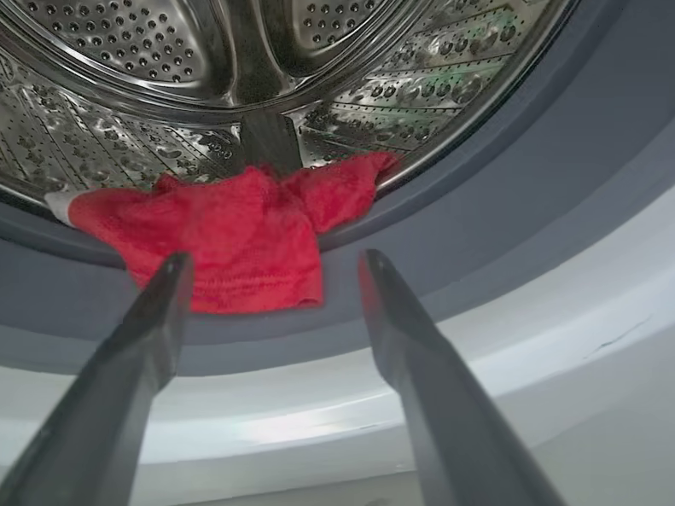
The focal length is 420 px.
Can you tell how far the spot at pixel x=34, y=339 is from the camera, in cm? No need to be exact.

It's 17 cm away.

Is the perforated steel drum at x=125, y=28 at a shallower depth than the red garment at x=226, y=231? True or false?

false

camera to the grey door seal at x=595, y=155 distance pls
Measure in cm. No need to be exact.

Around 16 cm.

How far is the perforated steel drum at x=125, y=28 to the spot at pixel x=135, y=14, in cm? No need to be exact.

Roughly 2 cm.

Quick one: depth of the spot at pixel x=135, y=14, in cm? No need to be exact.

Around 42 cm.

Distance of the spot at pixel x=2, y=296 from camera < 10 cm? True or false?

false

